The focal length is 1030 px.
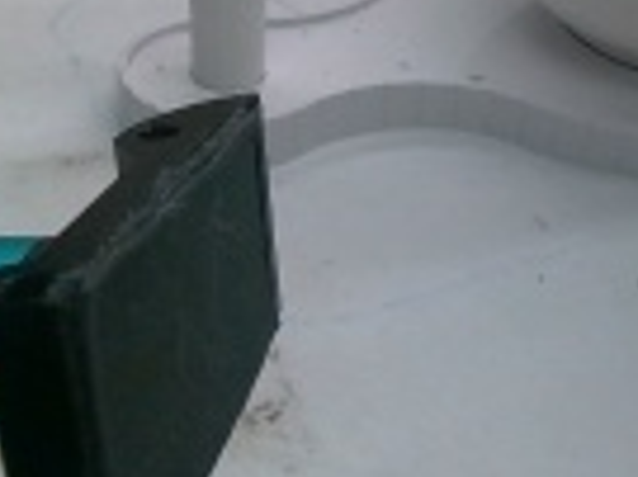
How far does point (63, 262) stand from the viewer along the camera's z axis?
7.9 centimetres

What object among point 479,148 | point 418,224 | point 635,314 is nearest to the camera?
point 635,314

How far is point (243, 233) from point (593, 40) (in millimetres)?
234

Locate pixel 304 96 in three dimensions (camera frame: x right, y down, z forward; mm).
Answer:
(-3, -40, 291)

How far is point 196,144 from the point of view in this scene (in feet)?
0.32

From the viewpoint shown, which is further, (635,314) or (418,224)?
(418,224)

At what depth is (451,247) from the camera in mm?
264

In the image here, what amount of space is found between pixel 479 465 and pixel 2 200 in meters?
0.14

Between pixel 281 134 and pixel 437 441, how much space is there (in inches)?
4.13

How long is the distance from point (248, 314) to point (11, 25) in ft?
0.85

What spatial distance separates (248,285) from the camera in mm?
101

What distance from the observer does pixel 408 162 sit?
0.958 ft

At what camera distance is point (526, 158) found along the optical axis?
296 millimetres

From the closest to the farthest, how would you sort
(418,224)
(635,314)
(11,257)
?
(11,257)
(635,314)
(418,224)

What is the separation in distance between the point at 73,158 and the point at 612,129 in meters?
0.15

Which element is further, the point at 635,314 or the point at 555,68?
the point at 555,68

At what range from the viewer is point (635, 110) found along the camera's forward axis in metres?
0.29

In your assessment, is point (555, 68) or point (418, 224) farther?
point (555, 68)

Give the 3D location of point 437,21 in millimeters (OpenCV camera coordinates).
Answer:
(38, -70, 328)

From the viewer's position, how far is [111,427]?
79mm

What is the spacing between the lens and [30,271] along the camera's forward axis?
79mm

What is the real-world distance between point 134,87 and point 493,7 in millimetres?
122

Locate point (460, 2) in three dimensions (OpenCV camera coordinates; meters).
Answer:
(0.048, -0.080, 0.341)
